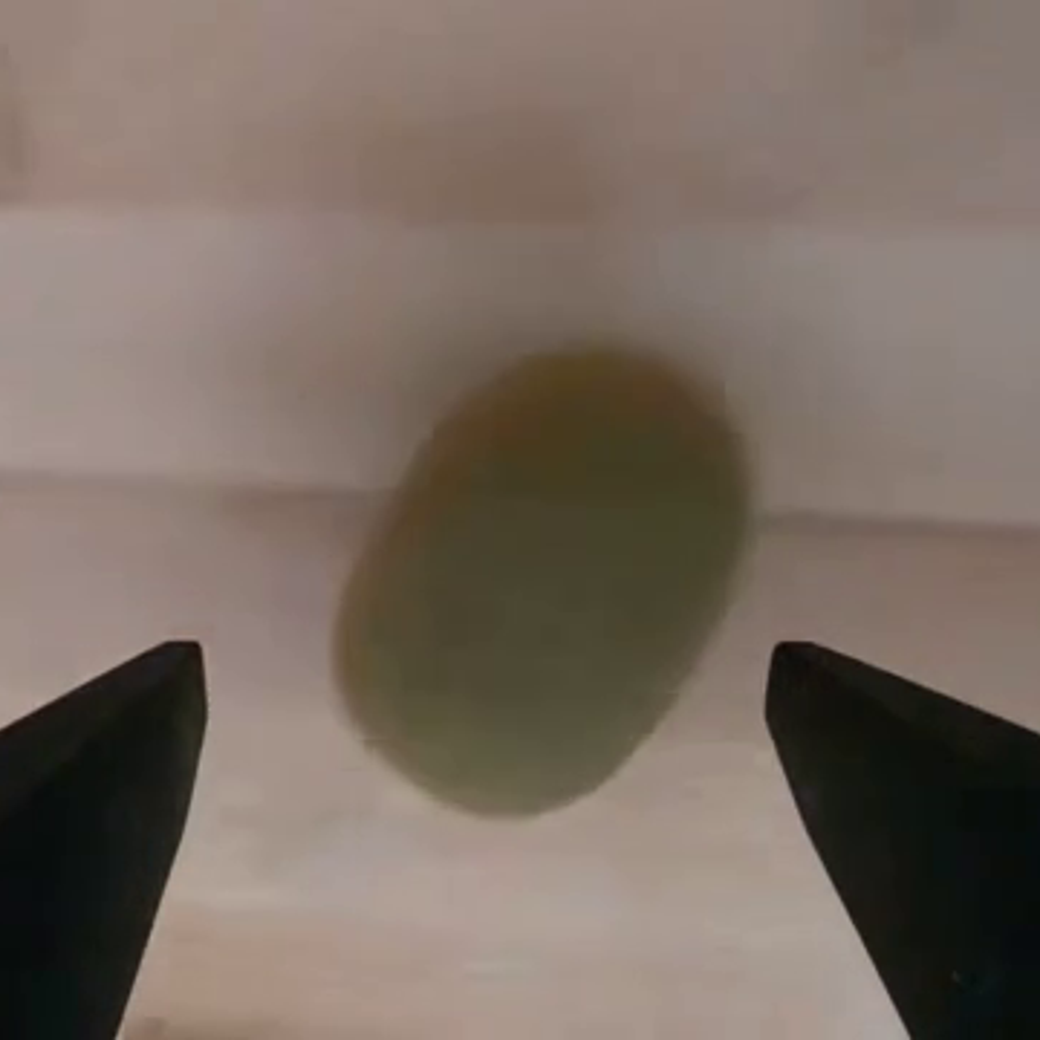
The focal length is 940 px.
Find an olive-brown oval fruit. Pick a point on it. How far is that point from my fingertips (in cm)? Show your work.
Where the fingertips would meet: at (496, 692), depth ≈ 11.0 cm
Olive-brown oval fruit: at (547, 567), depth ≈ 16.9 cm
Forward = object depth - fingertip depth = 16.9 - 11.0 = 5.9 cm
Right of the fingertips ≈ 1.5 cm
Down from the fingertips ≈ -1.2 cm
Total distance = √(forward² + right² + down²) = √(5.9² + 1.5² + (-1.2)²) = 6.2 cm
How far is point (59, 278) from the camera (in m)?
0.16
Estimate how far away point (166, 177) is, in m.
0.15
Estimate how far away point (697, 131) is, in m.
0.14
